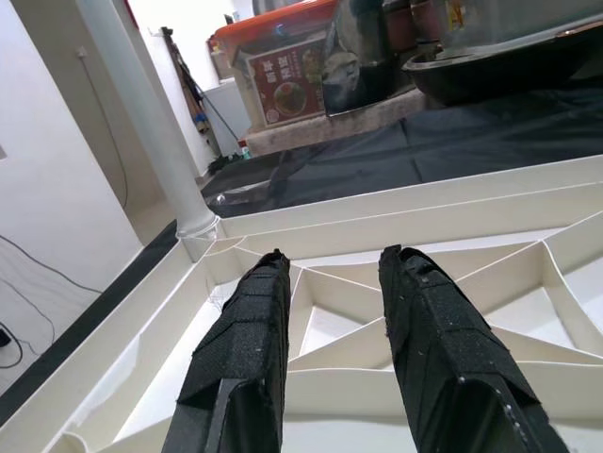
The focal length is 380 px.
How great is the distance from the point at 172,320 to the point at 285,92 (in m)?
0.899

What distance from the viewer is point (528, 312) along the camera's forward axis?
24.2cm

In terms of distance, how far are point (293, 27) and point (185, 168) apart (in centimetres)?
75.5

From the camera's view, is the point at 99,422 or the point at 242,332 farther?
the point at 99,422

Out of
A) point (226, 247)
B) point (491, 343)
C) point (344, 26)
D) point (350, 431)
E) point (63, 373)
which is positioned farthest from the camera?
point (344, 26)

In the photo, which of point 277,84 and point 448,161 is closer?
point 448,161

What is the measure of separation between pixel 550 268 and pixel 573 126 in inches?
15.42

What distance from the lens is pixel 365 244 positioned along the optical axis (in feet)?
1.222

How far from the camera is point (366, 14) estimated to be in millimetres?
1038

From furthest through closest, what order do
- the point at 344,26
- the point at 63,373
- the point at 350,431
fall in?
the point at 344,26, the point at 63,373, the point at 350,431

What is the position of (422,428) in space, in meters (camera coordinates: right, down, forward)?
(0.023, 0.040, 0.075)

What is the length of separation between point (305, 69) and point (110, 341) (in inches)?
36.59

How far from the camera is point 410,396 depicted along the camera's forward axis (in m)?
0.082

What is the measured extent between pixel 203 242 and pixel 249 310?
0.377 meters

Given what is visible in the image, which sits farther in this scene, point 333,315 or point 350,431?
point 333,315

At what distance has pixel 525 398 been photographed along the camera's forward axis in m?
0.060

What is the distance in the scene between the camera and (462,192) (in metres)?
0.373

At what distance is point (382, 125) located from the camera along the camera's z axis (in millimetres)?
1106

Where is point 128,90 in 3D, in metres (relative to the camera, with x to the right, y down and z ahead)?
(-0.180, -0.134, 0.394)

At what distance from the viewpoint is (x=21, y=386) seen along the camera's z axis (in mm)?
349

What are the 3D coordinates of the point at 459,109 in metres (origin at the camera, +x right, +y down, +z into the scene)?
(0.289, -0.210, 0.728)

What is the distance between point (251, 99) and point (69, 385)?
984 mm

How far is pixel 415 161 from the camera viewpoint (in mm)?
579
